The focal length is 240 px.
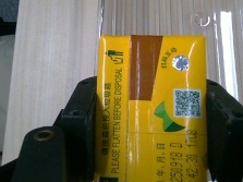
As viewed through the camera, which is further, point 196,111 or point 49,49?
point 49,49

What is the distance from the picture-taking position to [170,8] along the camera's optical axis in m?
0.209

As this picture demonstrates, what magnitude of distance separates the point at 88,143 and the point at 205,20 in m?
0.179

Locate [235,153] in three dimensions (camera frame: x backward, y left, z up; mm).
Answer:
(-67, -32, -18)

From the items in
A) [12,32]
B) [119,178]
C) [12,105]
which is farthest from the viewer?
[12,32]

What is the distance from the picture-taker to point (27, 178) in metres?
0.052

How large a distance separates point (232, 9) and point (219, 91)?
162 mm

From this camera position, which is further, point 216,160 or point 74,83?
point 74,83

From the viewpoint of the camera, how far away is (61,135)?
65 mm

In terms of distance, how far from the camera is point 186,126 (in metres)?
0.070

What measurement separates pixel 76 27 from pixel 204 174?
6.80 inches

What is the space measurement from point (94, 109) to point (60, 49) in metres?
0.146

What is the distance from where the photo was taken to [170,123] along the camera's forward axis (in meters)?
0.070

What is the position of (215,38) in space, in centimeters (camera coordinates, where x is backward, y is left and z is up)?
(-20.3, -8.1, 4.5)

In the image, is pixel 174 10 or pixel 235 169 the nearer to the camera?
pixel 235 169

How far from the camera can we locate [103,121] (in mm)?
72

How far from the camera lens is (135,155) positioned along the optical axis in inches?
2.73

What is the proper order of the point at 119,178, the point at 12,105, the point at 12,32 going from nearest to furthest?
the point at 119,178, the point at 12,105, the point at 12,32

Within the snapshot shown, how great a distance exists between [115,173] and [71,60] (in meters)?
0.149

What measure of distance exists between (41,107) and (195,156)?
0.155m

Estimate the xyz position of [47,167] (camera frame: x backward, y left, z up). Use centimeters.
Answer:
(-5.5, 1.7, -1.7)

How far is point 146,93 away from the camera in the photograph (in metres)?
0.072

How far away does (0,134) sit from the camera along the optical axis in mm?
289
